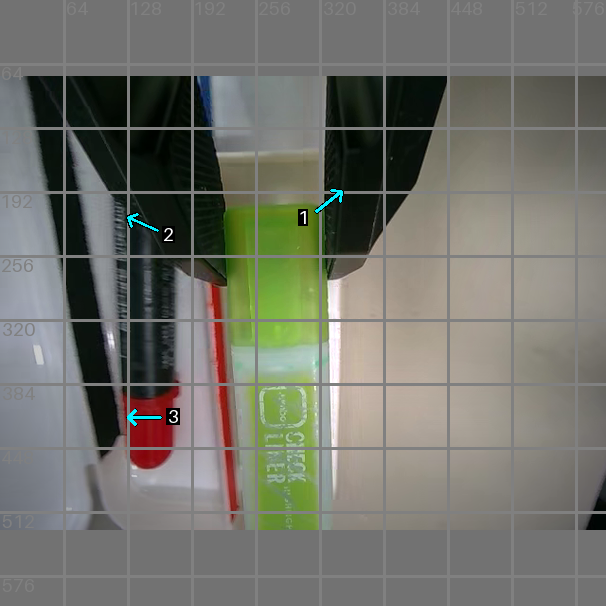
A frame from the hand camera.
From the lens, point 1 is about 6 cm away.
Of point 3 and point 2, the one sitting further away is point 3.
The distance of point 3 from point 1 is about 13 cm.
